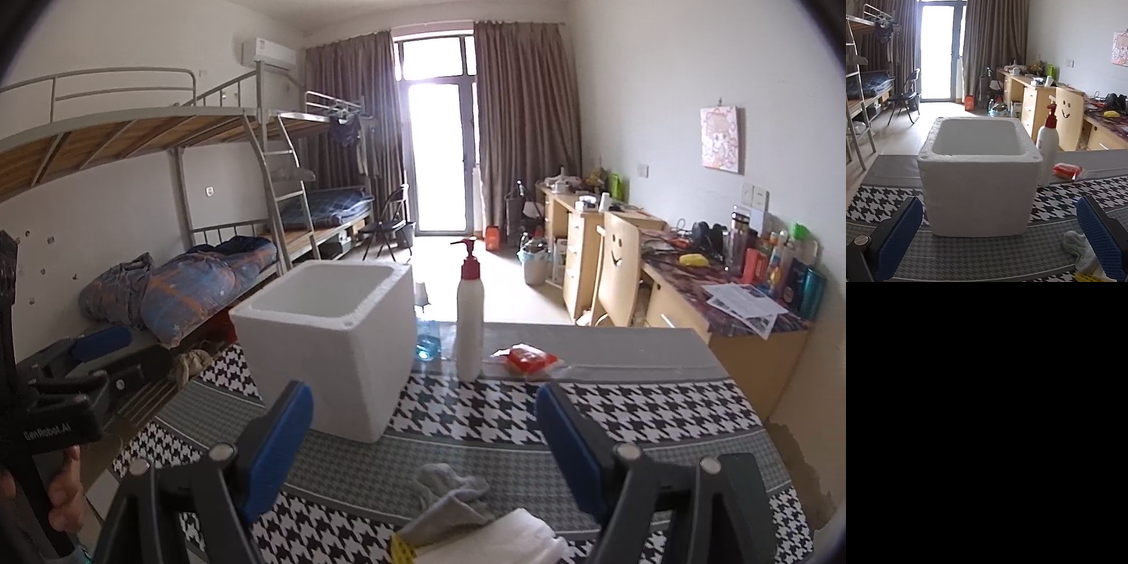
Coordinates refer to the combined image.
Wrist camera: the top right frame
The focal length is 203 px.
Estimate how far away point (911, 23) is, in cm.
294.7
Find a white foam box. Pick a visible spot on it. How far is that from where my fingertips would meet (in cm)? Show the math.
Where the fingertips would meet: at (998, 193), depth ≈ 13.1 cm
White foam box: at (979, 175), depth ≈ 26.7 cm
Ahead = object depth − fingertip depth = 26.7 − 13.1 = 13.6 cm
Right of the fingertips ≈ -2.5 cm
Down from the fingertips ≈ 1.1 cm
Distance = √(ahead² + right² + down²) = √(13.6² + (-2.5)² + 1.1²) = 13.9 cm
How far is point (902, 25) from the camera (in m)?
2.914
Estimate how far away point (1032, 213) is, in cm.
39.3
